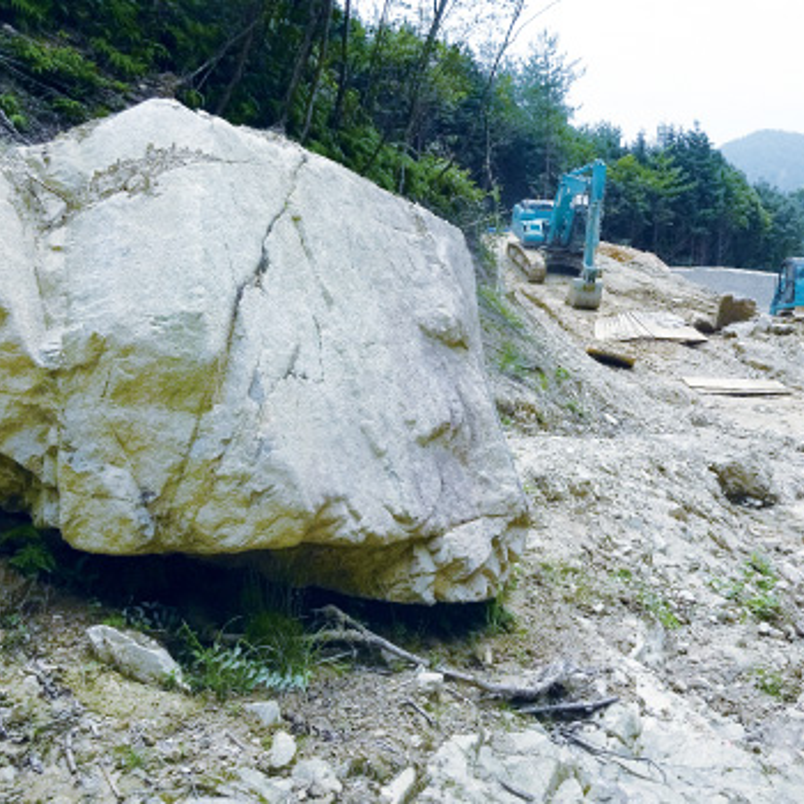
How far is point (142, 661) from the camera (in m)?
2.330
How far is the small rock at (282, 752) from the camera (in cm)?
218.4
